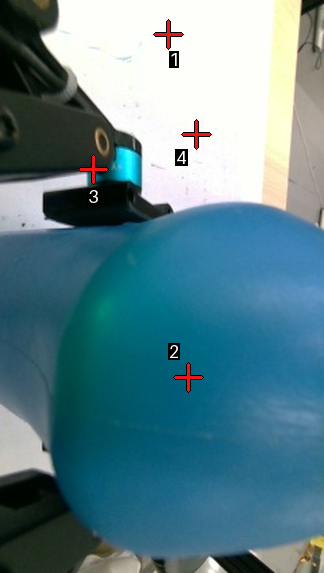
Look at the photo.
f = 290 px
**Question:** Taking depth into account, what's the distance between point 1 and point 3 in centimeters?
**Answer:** 22.6 cm

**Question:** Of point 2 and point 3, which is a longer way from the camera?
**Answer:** point 3

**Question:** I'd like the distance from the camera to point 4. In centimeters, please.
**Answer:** 26.7 cm

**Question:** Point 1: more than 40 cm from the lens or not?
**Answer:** nope

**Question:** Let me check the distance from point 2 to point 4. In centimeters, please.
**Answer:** 26.9 cm

